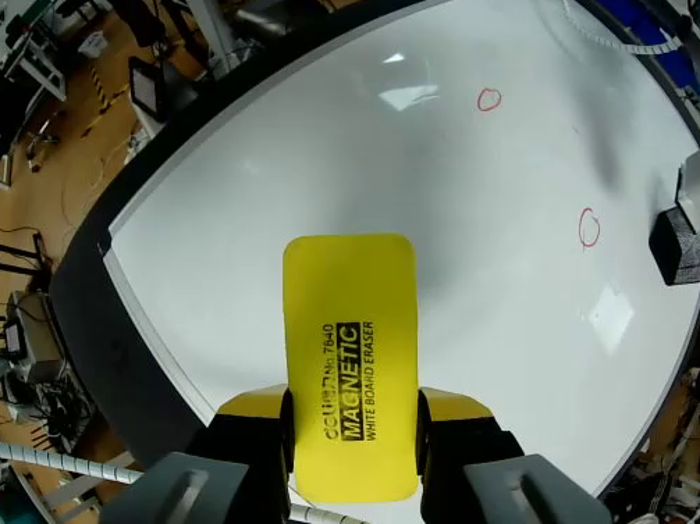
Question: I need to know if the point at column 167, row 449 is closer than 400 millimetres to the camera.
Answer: Yes.

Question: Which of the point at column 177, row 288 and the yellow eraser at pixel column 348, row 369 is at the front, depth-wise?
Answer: The yellow eraser at pixel column 348, row 369.

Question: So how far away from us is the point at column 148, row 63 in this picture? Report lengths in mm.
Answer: Approx. 594 millimetres.

